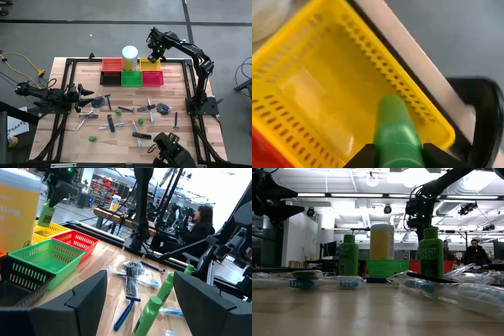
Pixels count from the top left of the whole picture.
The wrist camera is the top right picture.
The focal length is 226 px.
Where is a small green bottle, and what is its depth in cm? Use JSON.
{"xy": [396, 144], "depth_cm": 9.6}
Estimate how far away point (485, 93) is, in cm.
20.8
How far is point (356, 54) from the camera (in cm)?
22.0
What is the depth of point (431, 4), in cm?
105.0
